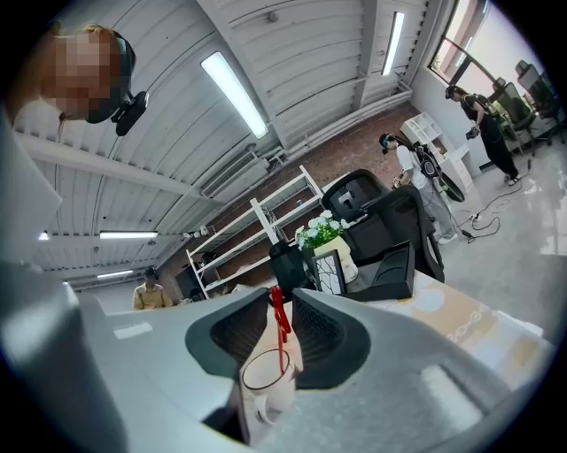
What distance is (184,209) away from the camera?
2.669m

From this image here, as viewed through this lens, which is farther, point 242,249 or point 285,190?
point 242,249

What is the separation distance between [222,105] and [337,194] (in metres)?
1.789

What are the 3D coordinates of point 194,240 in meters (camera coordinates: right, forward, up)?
(-2.395, 3.283, -0.452)

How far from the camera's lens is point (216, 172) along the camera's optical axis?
7.569 ft

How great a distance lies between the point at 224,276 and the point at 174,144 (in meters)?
2.832

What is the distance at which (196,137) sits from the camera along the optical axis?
145.5 centimetres

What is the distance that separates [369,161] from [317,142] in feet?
3.618

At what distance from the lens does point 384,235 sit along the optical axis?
45.4 cm

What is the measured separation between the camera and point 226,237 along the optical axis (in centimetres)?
277.0

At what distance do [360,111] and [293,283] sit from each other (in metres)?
3.257

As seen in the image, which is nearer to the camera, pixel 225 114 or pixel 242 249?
pixel 225 114

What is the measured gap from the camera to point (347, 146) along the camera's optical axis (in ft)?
7.702

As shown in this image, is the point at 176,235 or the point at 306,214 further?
the point at 176,235

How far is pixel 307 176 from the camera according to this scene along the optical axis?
1.922m

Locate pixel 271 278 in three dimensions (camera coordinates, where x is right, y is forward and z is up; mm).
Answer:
(-208, 2620, -1119)

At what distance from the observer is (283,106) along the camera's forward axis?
5.501ft
